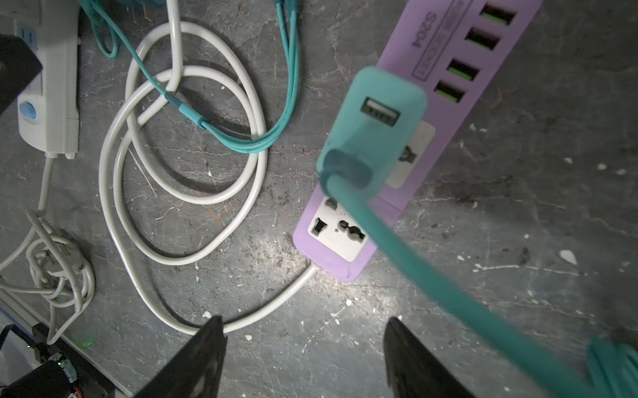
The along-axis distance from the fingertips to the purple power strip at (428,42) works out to 7.1 centimetres.
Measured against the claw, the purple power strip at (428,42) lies right.
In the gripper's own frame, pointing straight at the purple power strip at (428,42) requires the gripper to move up.
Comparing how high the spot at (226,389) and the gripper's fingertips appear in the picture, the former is lower.
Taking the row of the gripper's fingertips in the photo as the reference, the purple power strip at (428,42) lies above it.
